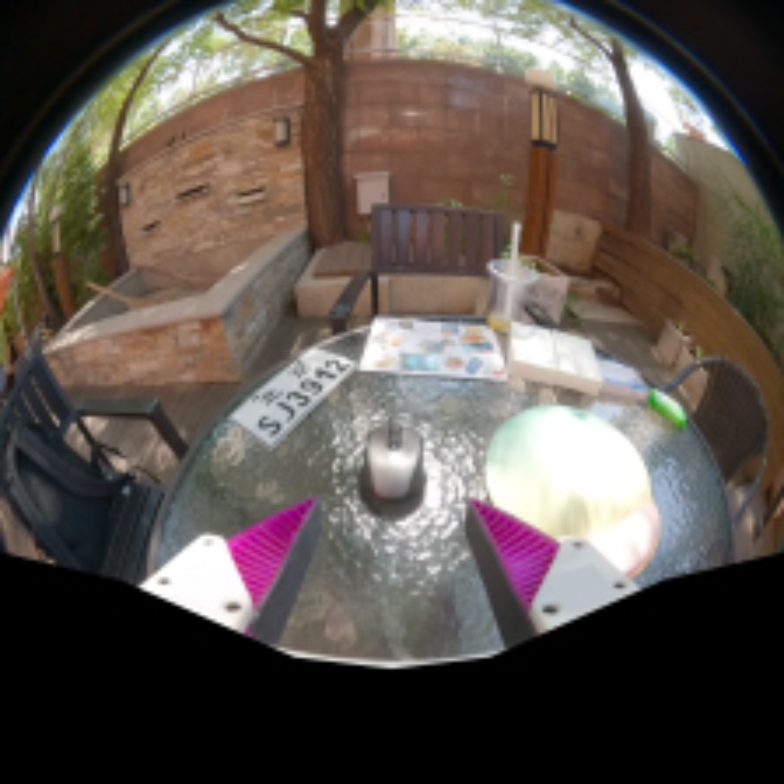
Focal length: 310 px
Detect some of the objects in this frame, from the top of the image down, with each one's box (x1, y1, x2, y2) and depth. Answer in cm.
1. white box: [354, 172, 388, 214]; 252.3 cm
2. brown wooden bench: [329, 203, 504, 332]; 102.4 cm
3. clear plastic cup: [486, 256, 539, 332]; 43.3 cm
4. illustrated paper sheet: [360, 318, 508, 382]; 47.1 cm
5. white box: [508, 322, 606, 396]; 41.0 cm
6. white license plate: [231, 350, 357, 448]; 37.7 cm
7. round pale green mat: [486, 406, 654, 536]; 28.9 cm
8. silver computer mouse: [360, 420, 424, 511]; 27.2 cm

